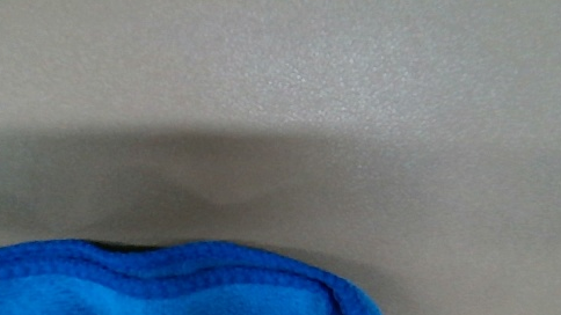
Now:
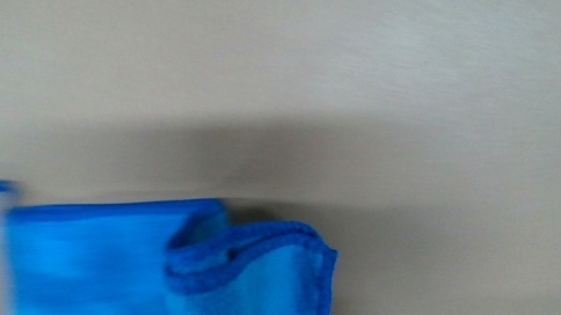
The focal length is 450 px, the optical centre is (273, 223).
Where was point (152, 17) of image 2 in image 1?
out of view
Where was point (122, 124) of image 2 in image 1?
out of view
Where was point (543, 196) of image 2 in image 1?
[404, 252]
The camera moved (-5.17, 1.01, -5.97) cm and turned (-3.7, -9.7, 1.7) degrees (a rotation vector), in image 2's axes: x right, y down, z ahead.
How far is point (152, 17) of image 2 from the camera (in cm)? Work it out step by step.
In image 1: out of view, so can't triangulate
Estimated depth ≈ 18.6 cm
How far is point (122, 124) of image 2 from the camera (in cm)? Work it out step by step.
In image 1: out of view, so can't triangulate
Estimated depth ≈ 20.0 cm
